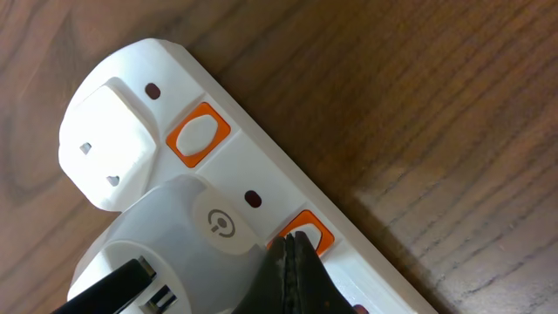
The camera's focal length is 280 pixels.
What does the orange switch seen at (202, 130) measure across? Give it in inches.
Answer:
0.6 inches
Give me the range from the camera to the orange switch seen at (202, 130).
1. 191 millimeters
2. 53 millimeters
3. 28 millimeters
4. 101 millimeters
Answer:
4
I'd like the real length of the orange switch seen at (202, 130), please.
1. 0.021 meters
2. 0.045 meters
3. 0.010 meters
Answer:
1
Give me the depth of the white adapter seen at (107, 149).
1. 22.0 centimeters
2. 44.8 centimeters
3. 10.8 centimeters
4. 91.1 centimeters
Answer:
3
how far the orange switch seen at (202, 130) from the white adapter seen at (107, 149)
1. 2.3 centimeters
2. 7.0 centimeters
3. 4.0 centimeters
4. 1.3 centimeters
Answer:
3
